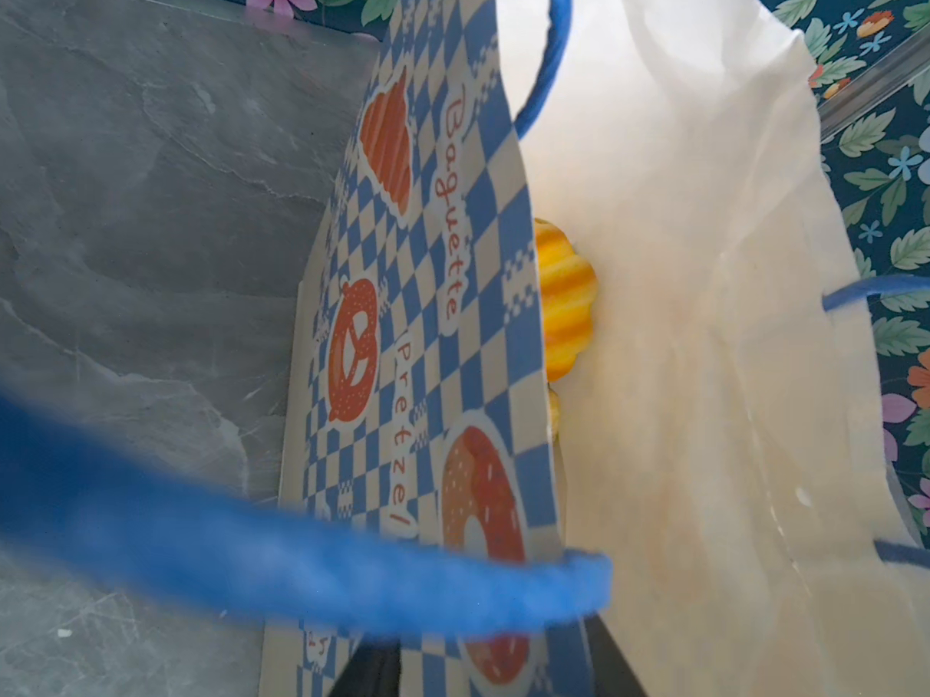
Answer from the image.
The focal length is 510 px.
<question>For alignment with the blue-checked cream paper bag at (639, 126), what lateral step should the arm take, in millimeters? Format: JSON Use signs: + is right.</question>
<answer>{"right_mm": 70}</answer>
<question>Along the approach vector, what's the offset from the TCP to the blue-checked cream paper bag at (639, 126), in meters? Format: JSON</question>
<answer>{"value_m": 0.188}</answer>
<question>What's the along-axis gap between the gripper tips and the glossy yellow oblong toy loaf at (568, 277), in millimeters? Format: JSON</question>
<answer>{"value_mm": 211}</answer>
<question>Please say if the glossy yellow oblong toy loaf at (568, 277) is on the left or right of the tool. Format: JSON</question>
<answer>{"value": "right"}</answer>
